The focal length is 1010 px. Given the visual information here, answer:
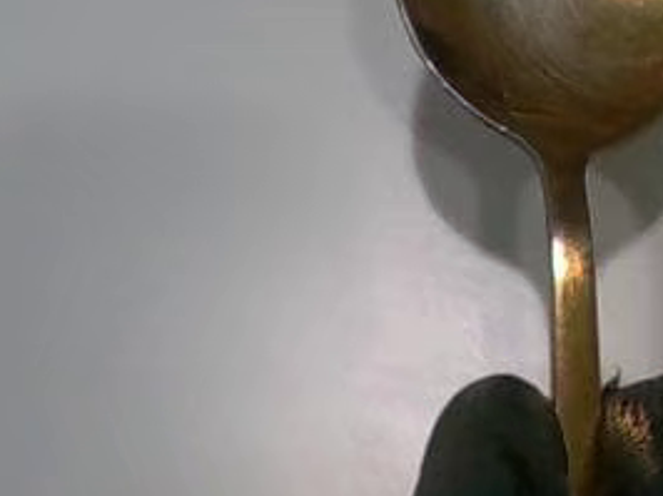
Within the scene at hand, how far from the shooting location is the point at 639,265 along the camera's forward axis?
114 mm

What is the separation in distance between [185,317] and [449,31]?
4.6 cm

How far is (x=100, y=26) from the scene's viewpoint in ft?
0.466

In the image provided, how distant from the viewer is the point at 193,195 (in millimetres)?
131

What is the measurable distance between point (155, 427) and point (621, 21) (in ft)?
0.232

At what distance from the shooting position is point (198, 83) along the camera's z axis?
0.447 feet

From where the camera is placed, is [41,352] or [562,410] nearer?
[562,410]

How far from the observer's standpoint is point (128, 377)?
0.407 ft

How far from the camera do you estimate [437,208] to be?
125mm

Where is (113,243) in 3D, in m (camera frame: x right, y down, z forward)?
(-0.026, 0.000, 0.131)

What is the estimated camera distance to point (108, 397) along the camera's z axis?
0.406 feet

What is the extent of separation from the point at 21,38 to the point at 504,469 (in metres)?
0.096

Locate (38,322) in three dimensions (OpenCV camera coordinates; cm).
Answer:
(-3.4, 0.9, 12.9)

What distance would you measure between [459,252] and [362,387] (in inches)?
0.79

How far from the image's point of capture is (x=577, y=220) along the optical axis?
0.107 m

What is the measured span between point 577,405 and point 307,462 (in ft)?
0.109

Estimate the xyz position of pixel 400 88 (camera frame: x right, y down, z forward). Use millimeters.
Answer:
(9, -20, 131)

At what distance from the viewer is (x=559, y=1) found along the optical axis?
112mm
